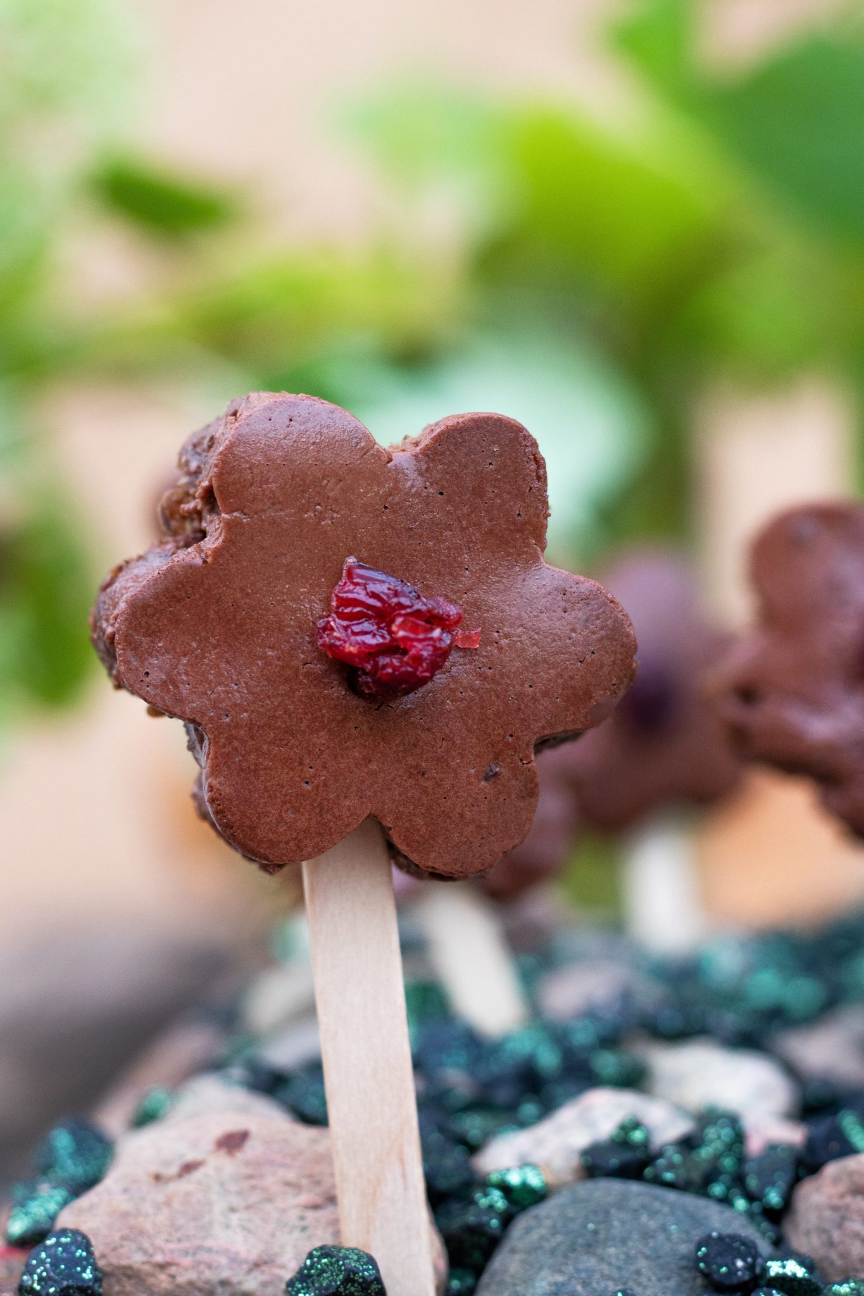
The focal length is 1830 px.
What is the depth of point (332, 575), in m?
0.185
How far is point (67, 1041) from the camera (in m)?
0.362
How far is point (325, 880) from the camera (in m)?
0.191
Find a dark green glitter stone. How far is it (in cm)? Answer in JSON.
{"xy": [74, 1156], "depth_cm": 22.0}
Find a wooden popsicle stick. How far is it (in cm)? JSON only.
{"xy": [471, 957], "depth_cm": 26.8}
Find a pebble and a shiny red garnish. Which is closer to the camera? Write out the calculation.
Pebble: pixel (580, 1134), depth ≈ 21.3 cm
Shiny red garnish: pixel (388, 631), depth ≈ 18.1 cm
Depths: 18.1 < 21.3
Closer: shiny red garnish
